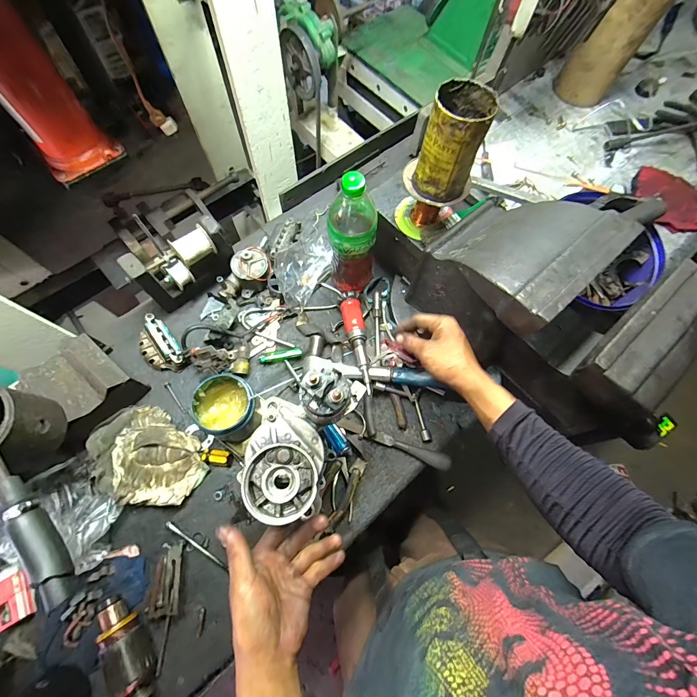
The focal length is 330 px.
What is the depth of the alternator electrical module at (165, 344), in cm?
58.5
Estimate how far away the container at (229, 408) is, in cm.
52.2
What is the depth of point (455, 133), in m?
0.39
